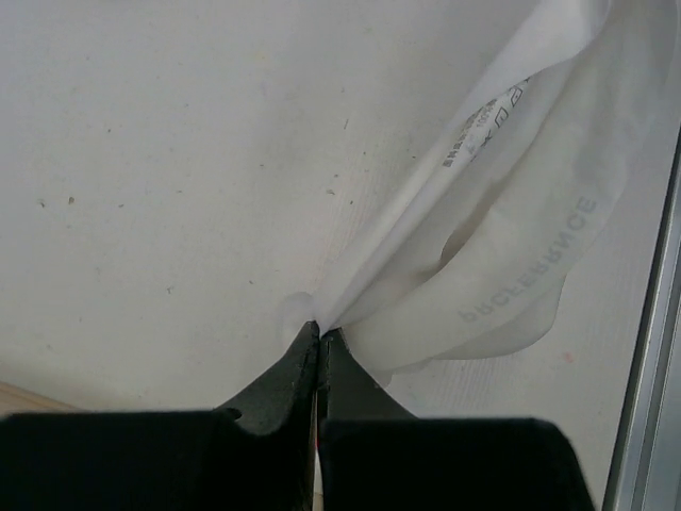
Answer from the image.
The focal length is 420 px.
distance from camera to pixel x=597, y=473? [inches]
In camera coordinates, pixel x=597, y=473 has a depth of 12 inches.
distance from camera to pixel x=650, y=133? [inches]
In camera coordinates, pixel x=650, y=133 has a depth of 14 inches.
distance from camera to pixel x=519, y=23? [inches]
In camera coordinates, pixel x=519, y=23 has a depth of 14 inches.
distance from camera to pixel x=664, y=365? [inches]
In camera coordinates, pixel x=664, y=365 has a depth of 12 inches.
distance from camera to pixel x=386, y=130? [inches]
In camera coordinates, pixel x=386, y=130 has a depth of 14 inches.
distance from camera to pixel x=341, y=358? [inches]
In camera coordinates, pixel x=341, y=358 has a depth of 4 inches.
